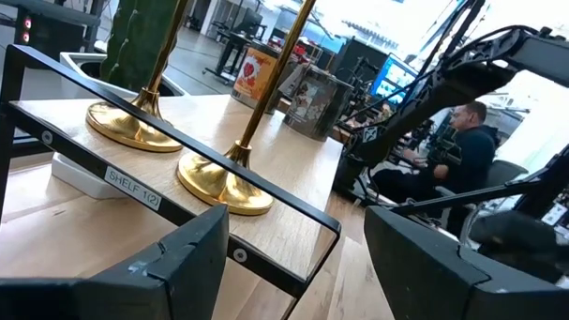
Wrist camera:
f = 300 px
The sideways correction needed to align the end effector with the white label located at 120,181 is 94mm left.
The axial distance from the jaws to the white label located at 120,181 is 59mm.
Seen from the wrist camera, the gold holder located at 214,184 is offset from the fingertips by 45mm left.
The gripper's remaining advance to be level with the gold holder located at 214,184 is 72mm.
